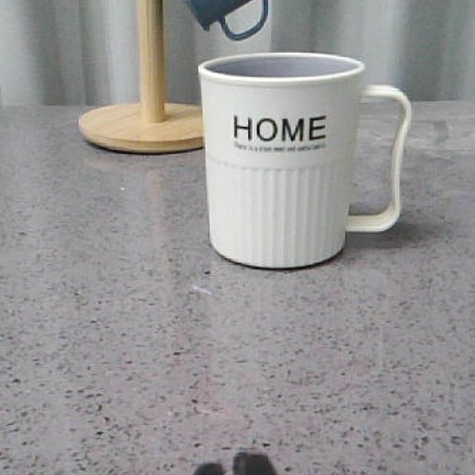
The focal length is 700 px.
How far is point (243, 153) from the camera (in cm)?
32.6
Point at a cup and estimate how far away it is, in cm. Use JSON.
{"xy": [283, 161], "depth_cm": 32.5}
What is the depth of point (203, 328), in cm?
30.1
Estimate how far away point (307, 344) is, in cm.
28.9
